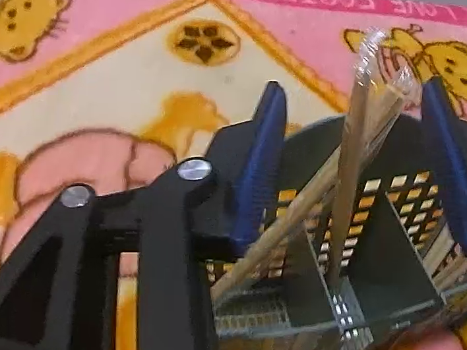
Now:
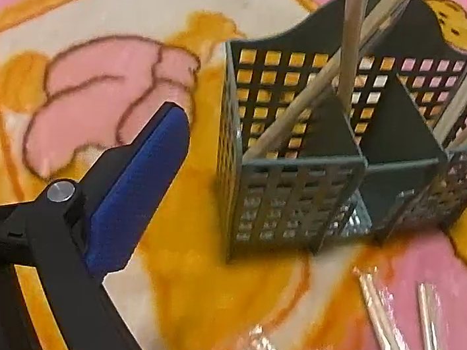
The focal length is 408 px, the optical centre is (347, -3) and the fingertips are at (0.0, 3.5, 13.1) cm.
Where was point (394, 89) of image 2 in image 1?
[382, 210]
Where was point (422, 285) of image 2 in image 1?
out of view
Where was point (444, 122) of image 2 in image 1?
[436, 250]
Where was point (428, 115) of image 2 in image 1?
[421, 236]
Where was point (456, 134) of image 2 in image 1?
[448, 262]
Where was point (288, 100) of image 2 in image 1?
[259, 232]
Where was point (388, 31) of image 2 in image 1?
[375, 152]
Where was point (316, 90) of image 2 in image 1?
[287, 227]
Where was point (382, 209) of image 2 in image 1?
[380, 332]
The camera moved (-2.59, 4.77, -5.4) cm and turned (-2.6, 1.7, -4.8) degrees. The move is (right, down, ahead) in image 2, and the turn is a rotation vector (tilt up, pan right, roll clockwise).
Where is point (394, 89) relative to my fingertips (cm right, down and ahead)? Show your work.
In image 1: (382, 210)
Lens distortion: too large to triangulate
Depth ≈ 25.7 cm
Right of the camera ≈ 3.1 cm
Down from the camera ≈ 5.9 cm
From the fingertips = (right, down, depth) − fingertips = (3.1, 5.9, 25.7) − (0.0, 3.5, 13.1) = (3.1, 2.4, 12.6) cm
If I closed now, would that point be between the fingertips? no
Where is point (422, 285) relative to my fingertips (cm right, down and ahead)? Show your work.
In image 1: out of view, so can't triangulate
Depth ≈ 22.1 cm
Right of the camera ≈ 5.1 cm
Down from the camera ≈ 19.4 cm
From the fingertips = (right, down, depth) − fingertips = (5.1, 19.4, 22.1) − (0.0, 3.5, 13.1) = (5.1, 15.9, 9.0) cm
If I closed now, would that point be between the fingertips? no
